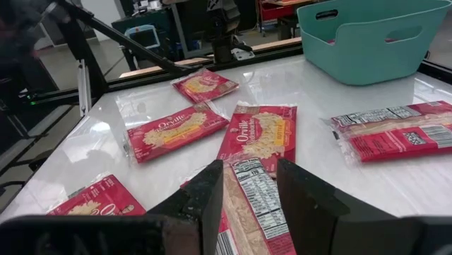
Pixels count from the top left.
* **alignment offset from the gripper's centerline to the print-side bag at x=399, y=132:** right by 20.9 cm / down by 5.0 cm
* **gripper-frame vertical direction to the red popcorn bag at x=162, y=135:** down
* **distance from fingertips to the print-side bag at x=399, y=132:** 27.6 cm
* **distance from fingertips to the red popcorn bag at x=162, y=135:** 29.5 cm
